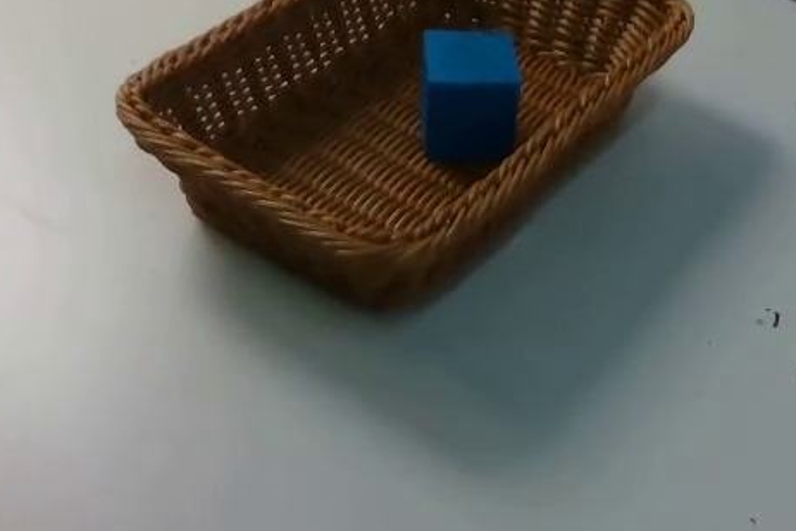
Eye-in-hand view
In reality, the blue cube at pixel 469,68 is 2.0 inches wide.
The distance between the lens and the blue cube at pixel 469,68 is 22.0 inches.
